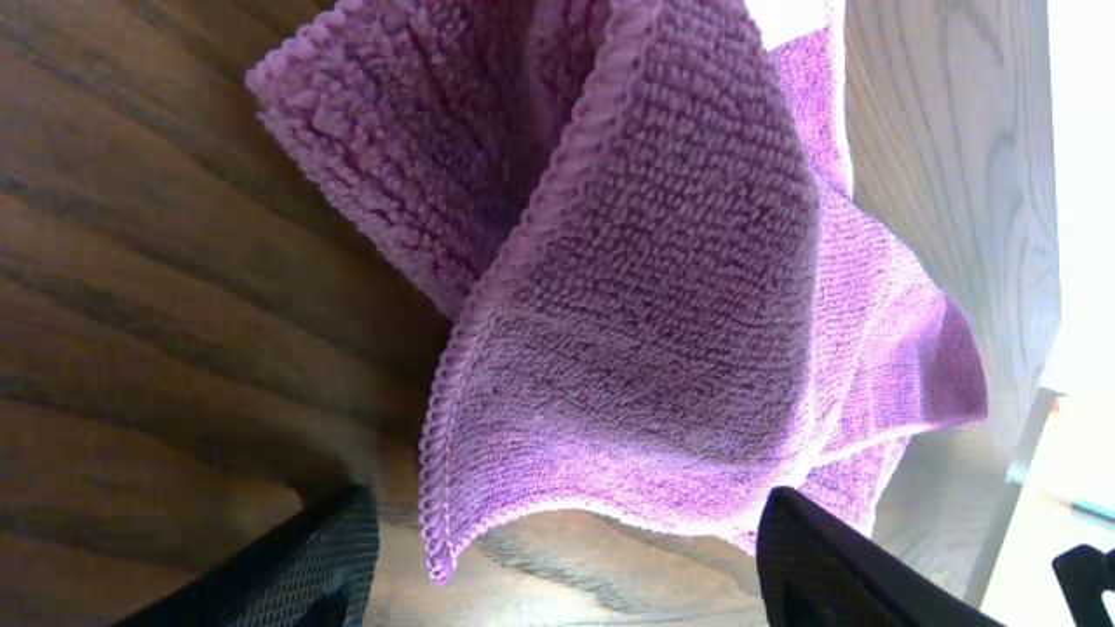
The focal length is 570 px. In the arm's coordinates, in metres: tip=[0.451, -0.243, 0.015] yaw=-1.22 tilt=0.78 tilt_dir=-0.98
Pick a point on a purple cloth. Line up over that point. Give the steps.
Purple cloth: pixel (579, 155)
Going straight down, the gripper lands at: (518, 489)
Gap right in the image ≈ -0.002 m
Gap up in the image ≈ 0.058 m
Image right, in the arm's axes = (cos(yaw), sin(yaw)) = (cos(-1.22), sin(-1.22)) = (0.344, -0.939)
Image up, in the arm's axes = (-sin(yaw), cos(yaw)) = (0.939, 0.344)
Move = gap right · image right + gap up · image up = -0.002 · (0.344, -0.939) + 0.058 · (0.939, 0.344) = (0.054, 0.022) m
New position = tip + move = (0.451, -0.243) + (0.054, 0.022) = (0.505, -0.221) m
Distance to move = √(0.054² + 0.022²) = 0.058 m
Lined up before the move (within 0.02 m)? 0.058 ≥ 0.02, so no
